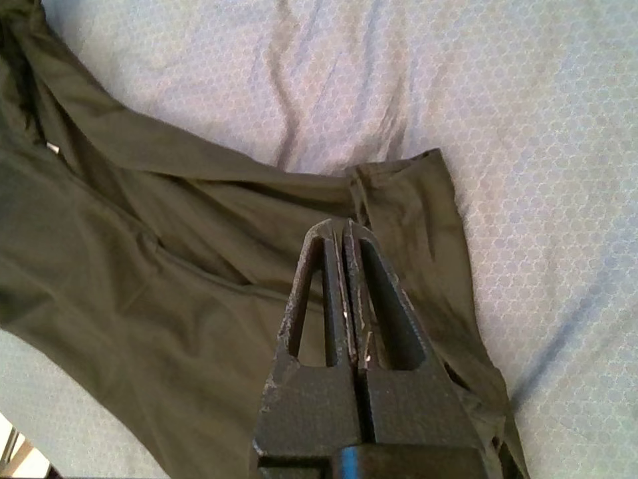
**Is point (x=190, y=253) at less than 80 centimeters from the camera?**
yes

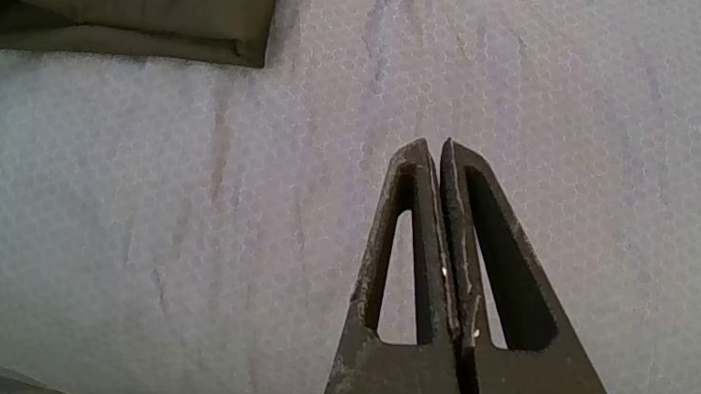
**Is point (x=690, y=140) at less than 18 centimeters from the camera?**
no

